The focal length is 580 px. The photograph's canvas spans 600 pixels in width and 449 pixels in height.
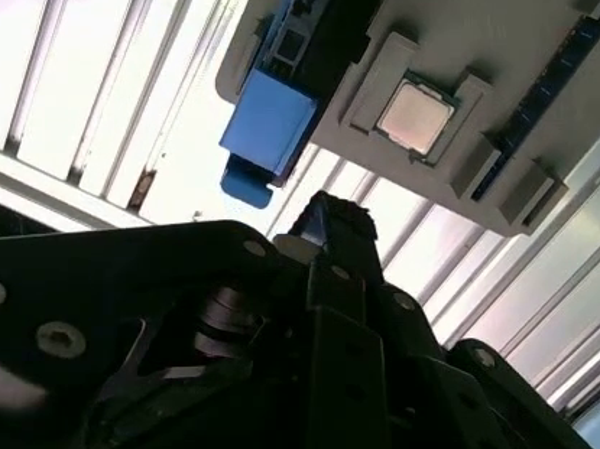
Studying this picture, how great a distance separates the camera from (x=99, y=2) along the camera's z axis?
0.314 metres

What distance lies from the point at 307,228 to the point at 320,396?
8.3cm

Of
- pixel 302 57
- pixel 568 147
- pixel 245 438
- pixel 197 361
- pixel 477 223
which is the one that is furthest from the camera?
pixel 477 223

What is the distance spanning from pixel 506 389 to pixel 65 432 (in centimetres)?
8.0

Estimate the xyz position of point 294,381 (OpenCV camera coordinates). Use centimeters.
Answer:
(-0.1, 2.4, 8.7)

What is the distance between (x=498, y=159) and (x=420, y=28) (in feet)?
0.268

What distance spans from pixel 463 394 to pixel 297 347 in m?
0.029

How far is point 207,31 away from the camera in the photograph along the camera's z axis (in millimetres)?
319

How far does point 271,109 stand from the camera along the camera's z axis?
17.3 centimetres

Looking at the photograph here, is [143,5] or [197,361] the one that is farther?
[143,5]

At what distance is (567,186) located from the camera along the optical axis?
1.163 feet

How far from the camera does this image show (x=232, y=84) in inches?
12.70

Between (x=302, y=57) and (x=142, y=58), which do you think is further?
(x=142, y=58)

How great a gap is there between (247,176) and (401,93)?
0.160 meters

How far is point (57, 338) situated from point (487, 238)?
1.104 feet

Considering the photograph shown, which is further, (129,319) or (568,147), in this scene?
(568,147)

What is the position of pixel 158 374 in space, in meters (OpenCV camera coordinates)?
(-0.025, 0.026, 0.099)

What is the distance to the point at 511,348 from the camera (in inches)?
16.30

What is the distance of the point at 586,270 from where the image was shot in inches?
15.02

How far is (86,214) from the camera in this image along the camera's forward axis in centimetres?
37.4

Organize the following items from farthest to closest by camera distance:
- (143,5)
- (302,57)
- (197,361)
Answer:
(143,5)
(302,57)
(197,361)

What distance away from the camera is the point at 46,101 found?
0.339 meters

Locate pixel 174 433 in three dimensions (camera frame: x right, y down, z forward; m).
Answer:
(-0.016, 0.026, 0.070)
